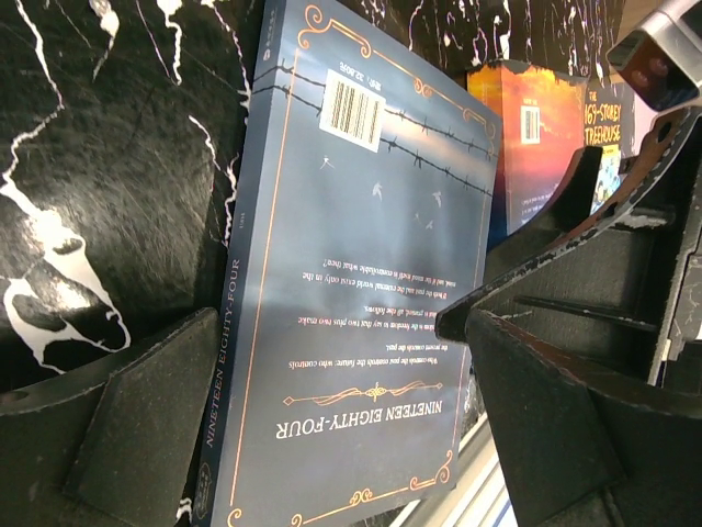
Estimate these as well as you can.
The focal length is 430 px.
(1) Pixel (138, 41) closer than 20 cm to the lens? Answer in JSON.
Solution: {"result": true}
(2) Is pixel (534, 221) further away from the camera than pixel (387, 213)? Answer in JSON.
Solution: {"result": true}
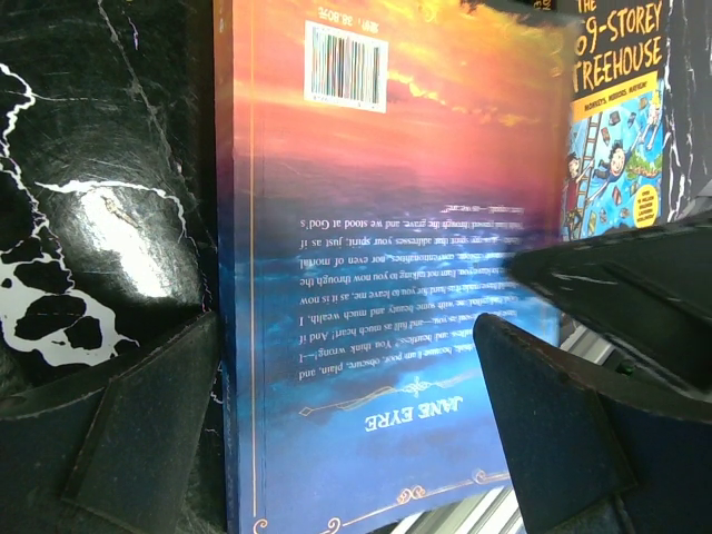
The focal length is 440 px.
(3) Pixel (397, 407) closer than 13 cm to the lens? Answer in JSON.
Solution: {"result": false}
(4) Is pixel (474, 33) further away from the camera than pixel (180, 70)? Answer in JSON.
Solution: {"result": true}
